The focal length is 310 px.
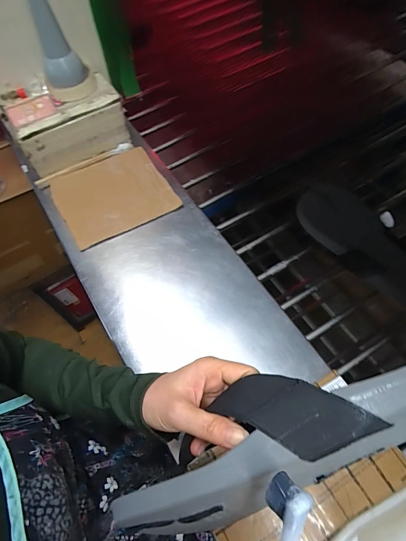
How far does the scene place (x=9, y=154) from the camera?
0.78 metres

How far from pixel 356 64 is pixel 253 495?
100.1 cm

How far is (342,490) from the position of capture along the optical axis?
1.093ft

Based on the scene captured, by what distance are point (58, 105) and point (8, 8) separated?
156 mm

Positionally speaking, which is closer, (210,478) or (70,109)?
(210,478)

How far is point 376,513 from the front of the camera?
0.31 metres

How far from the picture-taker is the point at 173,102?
0.81 m

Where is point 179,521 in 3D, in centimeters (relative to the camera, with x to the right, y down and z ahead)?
(-1.7, 18.4, 20.8)

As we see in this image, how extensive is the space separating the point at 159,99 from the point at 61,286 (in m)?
0.66

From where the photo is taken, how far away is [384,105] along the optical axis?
767 mm

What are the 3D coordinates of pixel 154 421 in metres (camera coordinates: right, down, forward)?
(-0.039, 0.122, 0.237)

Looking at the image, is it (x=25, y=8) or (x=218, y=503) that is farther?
(x=25, y=8)

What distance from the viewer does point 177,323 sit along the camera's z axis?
45.8 centimetres

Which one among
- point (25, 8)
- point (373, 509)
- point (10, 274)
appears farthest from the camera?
point (10, 274)

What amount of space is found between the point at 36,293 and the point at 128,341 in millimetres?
686

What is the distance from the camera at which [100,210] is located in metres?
0.57

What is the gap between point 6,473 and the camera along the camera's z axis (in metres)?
0.19

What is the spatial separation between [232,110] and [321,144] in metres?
0.25

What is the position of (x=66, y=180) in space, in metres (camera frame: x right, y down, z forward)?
(-0.262, -0.167, 0.610)

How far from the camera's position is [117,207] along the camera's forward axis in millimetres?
564

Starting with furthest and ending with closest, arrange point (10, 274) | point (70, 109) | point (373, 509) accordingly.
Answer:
point (10, 274) > point (70, 109) > point (373, 509)

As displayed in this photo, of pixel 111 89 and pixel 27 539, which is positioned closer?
pixel 27 539

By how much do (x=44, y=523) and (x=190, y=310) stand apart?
30.6cm
